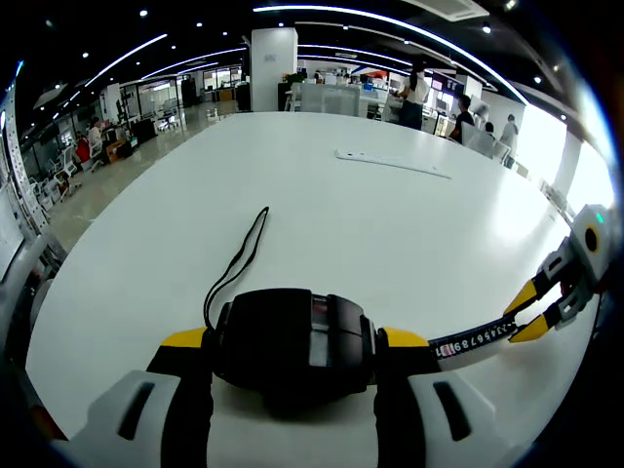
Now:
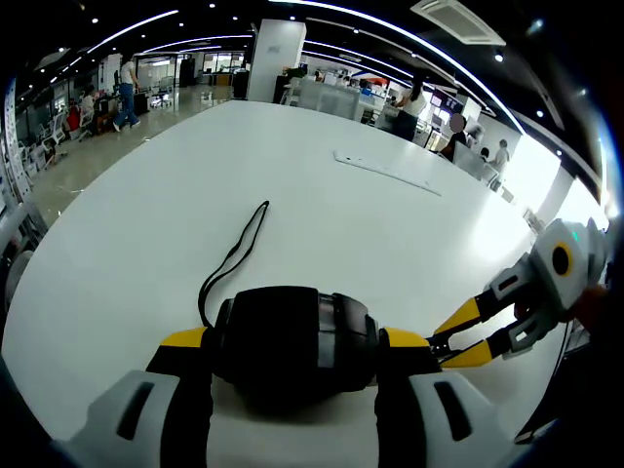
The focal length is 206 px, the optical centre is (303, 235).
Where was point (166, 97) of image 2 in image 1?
[172, 119]
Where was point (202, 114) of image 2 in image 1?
[206, 131]
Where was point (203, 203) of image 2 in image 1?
[208, 216]
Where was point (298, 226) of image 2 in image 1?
[301, 228]
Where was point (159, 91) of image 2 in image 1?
[164, 114]
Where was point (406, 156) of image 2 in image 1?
[412, 144]
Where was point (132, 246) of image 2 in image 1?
[143, 263]
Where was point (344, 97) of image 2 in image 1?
[347, 95]
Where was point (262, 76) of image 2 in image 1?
[263, 86]
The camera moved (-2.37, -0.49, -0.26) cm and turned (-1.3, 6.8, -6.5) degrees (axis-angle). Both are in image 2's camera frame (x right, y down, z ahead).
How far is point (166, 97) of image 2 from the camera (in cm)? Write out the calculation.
In image 1: (172, 119)
Lens distortion: too large to triangulate
Depth by eye ≈ 348.5 cm
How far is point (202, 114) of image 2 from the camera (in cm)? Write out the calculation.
In image 1: (206, 131)
Lens distortion: too large to triangulate
Depth by eye ≈ 54.6 cm
